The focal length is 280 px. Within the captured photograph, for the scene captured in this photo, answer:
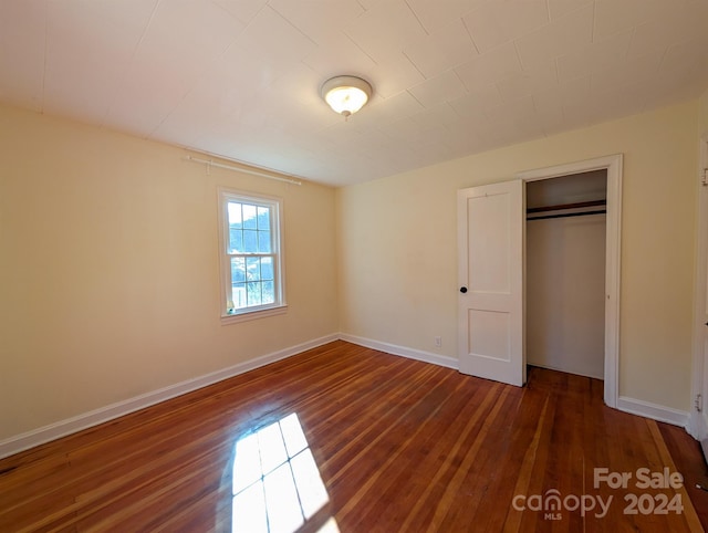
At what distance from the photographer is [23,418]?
82.4 inches

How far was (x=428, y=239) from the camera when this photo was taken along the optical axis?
3600 mm

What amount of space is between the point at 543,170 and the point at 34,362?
467cm

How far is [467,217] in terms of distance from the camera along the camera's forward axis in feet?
10.5

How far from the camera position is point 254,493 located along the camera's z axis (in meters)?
1.66

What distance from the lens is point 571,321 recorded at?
10.5 ft

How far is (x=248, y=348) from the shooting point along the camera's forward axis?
11.4 ft

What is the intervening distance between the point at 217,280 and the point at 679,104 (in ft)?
14.5

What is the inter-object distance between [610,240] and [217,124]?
353 centimetres

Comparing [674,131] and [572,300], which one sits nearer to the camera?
[674,131]

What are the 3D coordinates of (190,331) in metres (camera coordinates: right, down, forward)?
(-1.74, 0.69, 2.99)

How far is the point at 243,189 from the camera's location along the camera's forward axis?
341 centimetres

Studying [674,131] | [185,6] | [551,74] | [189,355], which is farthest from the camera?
[189,355]

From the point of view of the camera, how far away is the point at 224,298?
325cm

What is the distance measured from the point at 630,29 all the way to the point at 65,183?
385cm

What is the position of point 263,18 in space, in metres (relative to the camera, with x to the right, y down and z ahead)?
(-0.43, -1.18, 1.33)

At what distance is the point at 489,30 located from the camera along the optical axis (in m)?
1.42

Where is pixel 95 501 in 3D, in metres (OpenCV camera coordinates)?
(-1.50, 1.37, 1.63)

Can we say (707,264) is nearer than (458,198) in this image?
Yes

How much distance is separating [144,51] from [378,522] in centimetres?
279

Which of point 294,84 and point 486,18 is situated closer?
point 486,18

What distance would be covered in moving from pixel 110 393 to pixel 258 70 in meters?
2.90

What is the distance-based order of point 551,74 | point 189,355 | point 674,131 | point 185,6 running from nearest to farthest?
1. point 185,6
2. point 551,74
3. point 674,131
4. point 189,355
